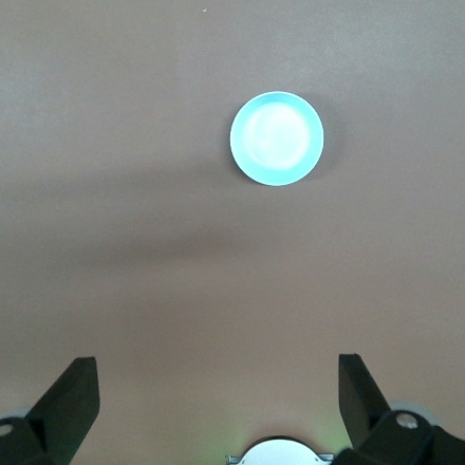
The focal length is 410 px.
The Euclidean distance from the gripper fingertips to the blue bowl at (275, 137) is 0.433 m.
